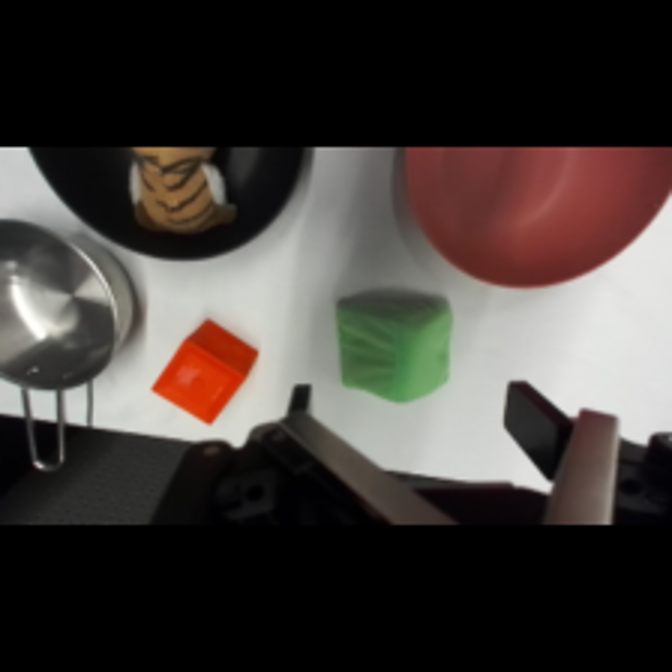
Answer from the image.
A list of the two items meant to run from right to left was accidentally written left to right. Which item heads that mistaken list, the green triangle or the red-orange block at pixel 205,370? The red-orange block
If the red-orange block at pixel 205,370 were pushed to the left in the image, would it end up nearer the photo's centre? No
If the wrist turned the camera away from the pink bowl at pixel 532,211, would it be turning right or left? Left
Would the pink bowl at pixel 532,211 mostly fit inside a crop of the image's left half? No
